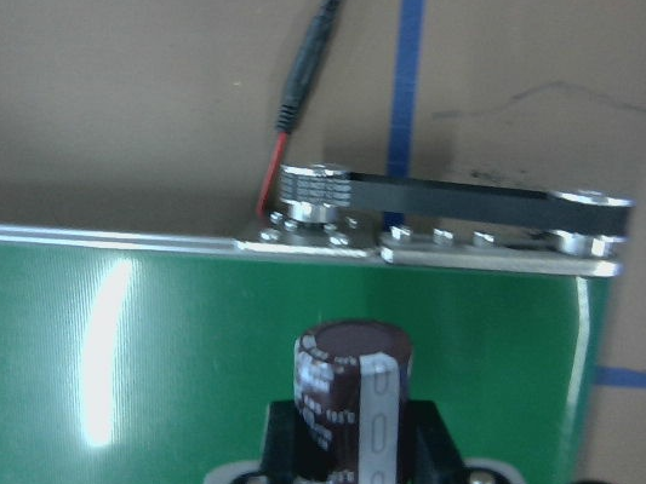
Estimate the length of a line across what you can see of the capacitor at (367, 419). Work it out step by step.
Real span ≈ 2.4 cm
Opposite edges: (304, 419), (403, 419)
Span in pixels = 403 − 304 = 99 px
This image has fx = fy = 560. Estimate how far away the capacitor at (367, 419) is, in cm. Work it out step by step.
Distance from the camera = focal length × real span / span in pixels = 560 × 2.4 / 99 = 13.6 cm
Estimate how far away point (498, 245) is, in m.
0.19
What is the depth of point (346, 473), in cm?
13.5
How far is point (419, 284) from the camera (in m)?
0.19
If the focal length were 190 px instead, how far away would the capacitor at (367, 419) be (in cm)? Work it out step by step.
Distance from the camera = focal length × real span / span in pixels = 190 × 2.4 / 99 = 4.6 cm
